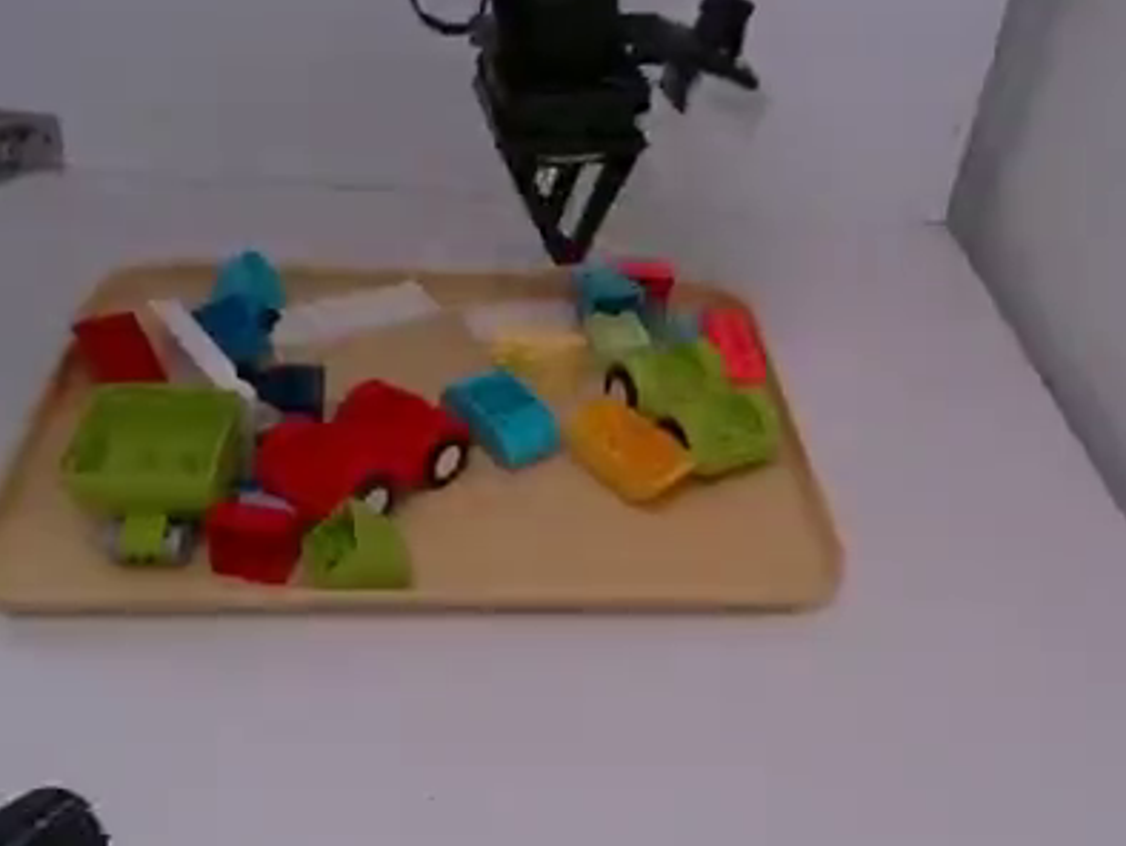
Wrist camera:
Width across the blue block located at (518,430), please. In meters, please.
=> It measures about 0.04 meters.
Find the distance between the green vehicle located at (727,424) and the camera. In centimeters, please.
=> I'd estimate 57 centimeters.
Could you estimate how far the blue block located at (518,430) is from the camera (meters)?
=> I'd say 0.55 meters.
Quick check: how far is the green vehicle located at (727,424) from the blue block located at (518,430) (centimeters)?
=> Looks like 10 centimeters.
